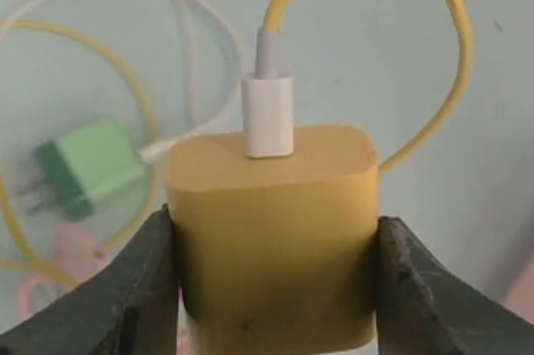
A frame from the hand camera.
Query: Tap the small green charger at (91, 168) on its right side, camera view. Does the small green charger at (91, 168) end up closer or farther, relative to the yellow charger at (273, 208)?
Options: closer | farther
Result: farther
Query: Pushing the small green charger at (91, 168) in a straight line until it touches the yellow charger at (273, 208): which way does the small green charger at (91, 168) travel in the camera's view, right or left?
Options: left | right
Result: right
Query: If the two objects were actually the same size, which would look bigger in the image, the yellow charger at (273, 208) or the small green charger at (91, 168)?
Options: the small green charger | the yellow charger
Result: the yellow charger
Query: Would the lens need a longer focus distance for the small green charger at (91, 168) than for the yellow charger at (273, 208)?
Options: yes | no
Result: yes
